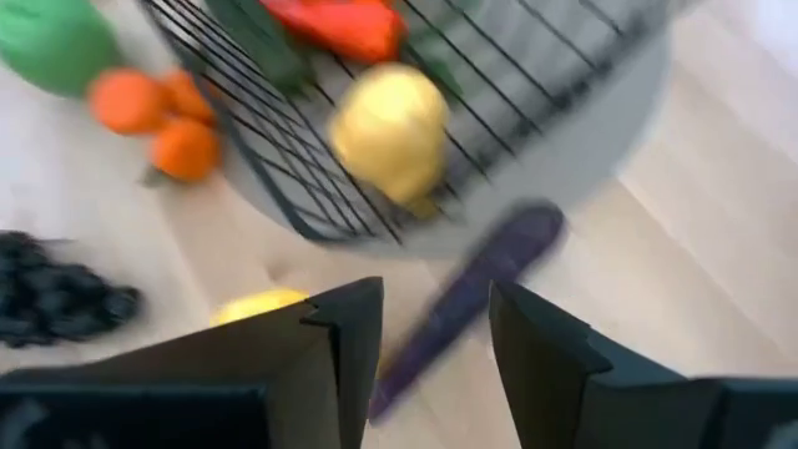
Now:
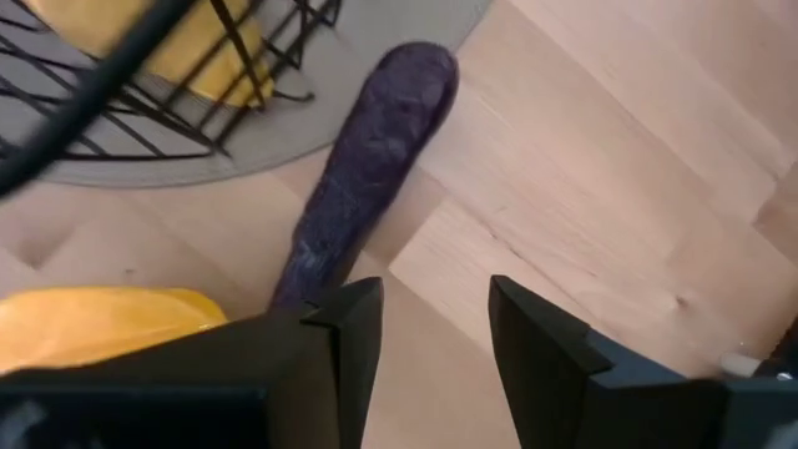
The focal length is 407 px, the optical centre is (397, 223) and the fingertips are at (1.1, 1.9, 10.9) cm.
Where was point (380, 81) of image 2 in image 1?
[509, 220]
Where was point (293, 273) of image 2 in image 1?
[424, 332]
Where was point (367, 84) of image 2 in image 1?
[500, 223]
